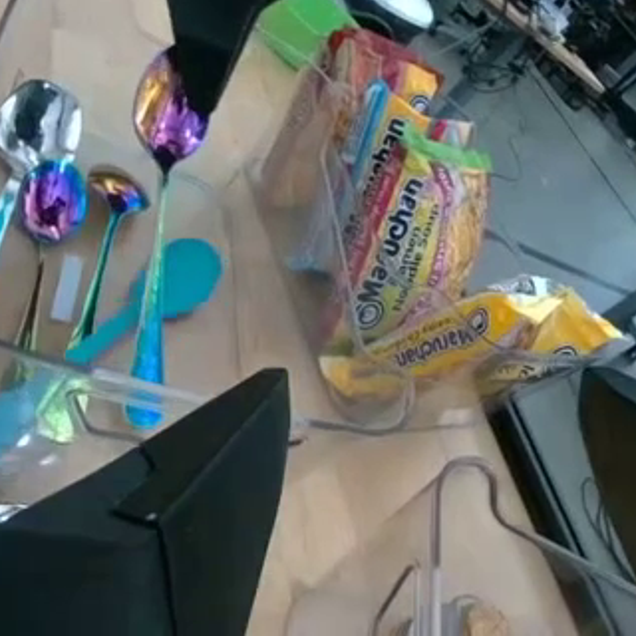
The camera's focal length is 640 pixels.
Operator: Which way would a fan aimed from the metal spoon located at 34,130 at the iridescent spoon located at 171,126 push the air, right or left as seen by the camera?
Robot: Right.
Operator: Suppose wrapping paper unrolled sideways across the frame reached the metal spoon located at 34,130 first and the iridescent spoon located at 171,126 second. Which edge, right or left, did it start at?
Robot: Left.
